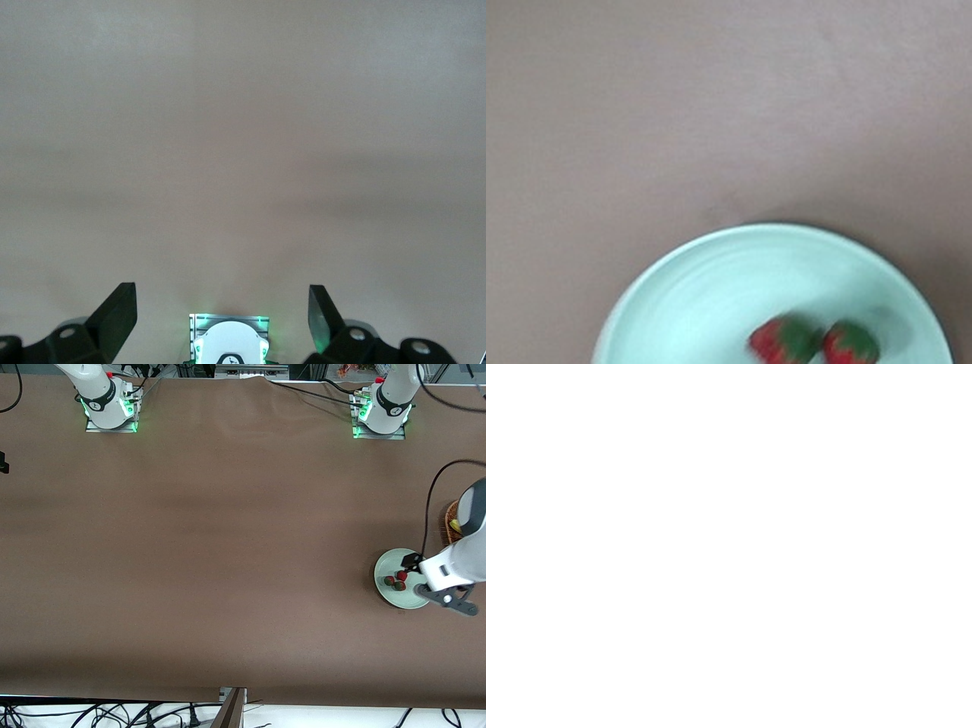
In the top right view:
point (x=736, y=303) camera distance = 37.7 cm
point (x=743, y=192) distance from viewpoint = 37.6 cm
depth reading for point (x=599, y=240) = 39.3 cm
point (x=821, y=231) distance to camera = 34.4 cm
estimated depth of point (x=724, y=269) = 37.3 cm
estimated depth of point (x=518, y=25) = 39.0 cm
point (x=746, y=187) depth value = 37.5 cm
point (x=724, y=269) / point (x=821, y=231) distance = 6.2 cm
